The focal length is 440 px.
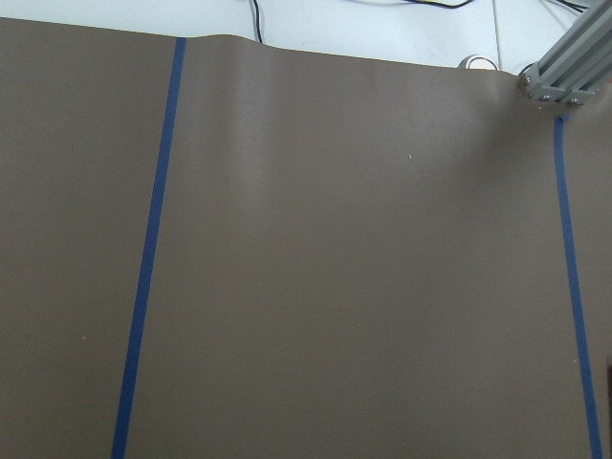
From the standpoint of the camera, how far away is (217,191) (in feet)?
1.348

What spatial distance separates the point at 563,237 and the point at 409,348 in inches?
7.72

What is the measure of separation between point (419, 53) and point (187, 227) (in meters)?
0.416

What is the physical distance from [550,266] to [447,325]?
0.123 meters

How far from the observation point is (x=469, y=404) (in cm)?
38.4

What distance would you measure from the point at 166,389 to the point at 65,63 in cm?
32.3

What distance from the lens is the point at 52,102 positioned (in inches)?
16.42

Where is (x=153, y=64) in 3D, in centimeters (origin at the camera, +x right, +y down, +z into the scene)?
(-15.1, -16.6, 44.0)

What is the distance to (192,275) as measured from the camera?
38.7 cm

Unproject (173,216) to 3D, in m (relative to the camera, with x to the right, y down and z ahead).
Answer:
(-0.119, -0.013, 0.400)

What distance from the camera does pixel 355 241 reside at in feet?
1.356

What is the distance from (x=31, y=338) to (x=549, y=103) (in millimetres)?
546

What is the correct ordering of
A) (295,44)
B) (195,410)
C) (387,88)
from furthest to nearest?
(295,44) > (387,88) > (195,410)

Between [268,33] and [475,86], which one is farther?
[268,33]

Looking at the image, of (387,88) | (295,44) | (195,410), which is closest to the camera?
(195,410)

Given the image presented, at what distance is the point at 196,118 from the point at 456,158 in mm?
261

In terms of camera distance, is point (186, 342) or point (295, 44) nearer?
point (186, 342)

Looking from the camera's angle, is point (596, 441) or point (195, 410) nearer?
point (195, 410)

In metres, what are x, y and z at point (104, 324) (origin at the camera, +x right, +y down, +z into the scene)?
(-0.167, 0.077, 0.368)

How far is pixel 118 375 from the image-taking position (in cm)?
35.9

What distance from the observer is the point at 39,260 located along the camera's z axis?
37.6cm

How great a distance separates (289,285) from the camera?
0.395 m

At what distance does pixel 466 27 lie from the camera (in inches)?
24.93
